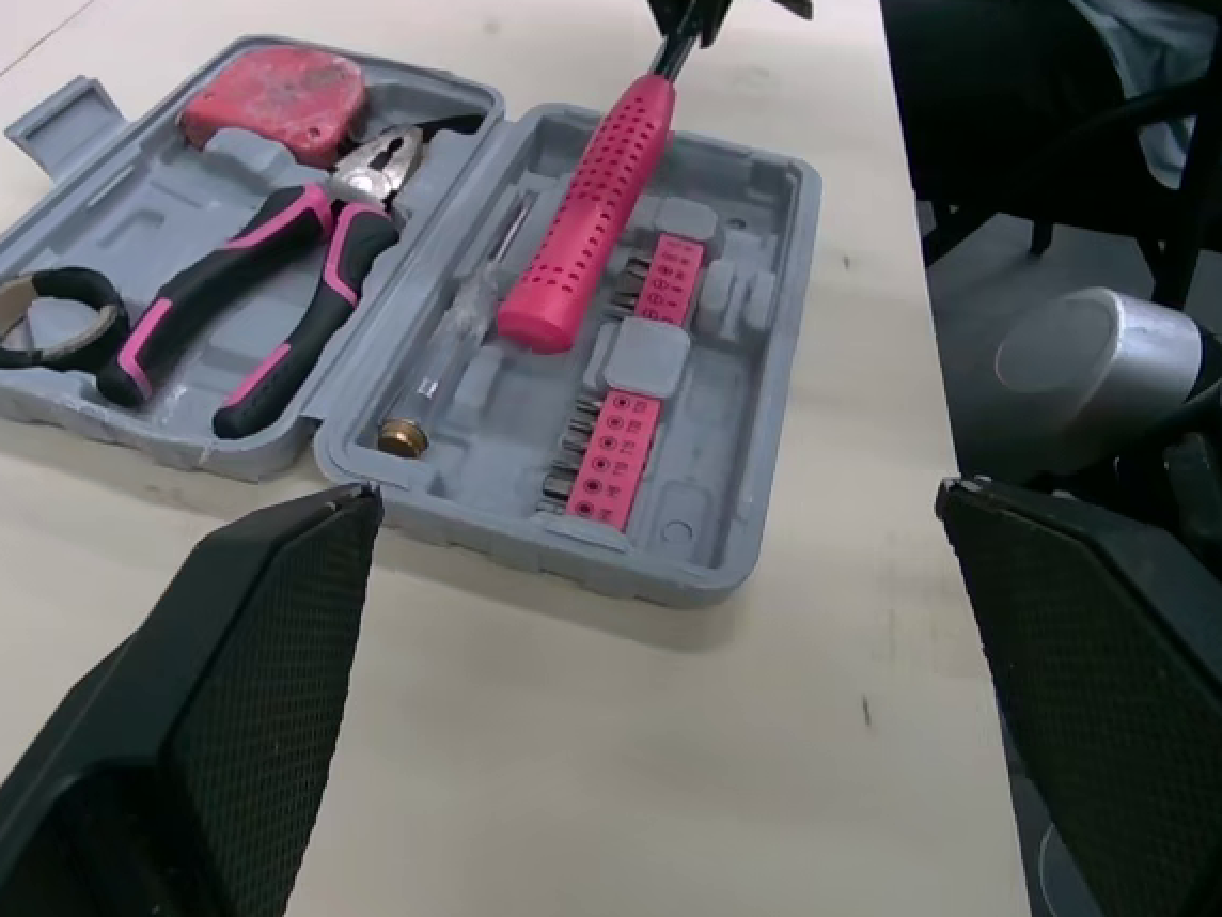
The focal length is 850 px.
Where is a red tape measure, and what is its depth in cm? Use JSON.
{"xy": [270, 107], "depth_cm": 31.9}
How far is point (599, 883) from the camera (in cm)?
17.9
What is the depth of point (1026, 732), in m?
0.085
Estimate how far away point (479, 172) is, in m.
0.309
